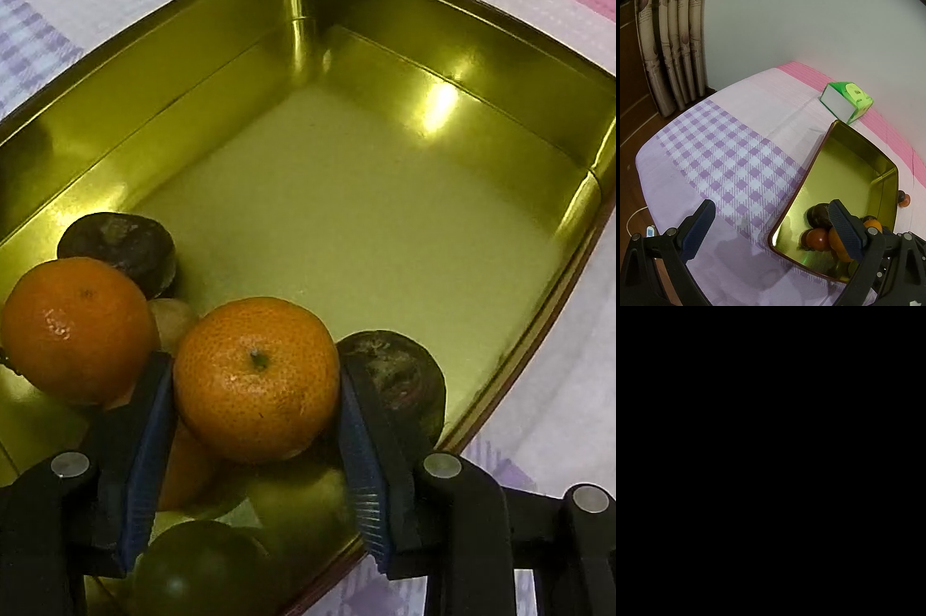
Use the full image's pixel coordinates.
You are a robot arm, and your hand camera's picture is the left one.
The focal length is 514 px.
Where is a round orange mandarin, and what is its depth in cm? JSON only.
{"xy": [255, 379], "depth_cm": 10.2}
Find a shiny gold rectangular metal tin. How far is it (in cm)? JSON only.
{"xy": [459, 63], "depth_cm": 19.9}
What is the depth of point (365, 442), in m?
0.09
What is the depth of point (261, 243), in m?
0.18
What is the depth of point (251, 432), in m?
0.10
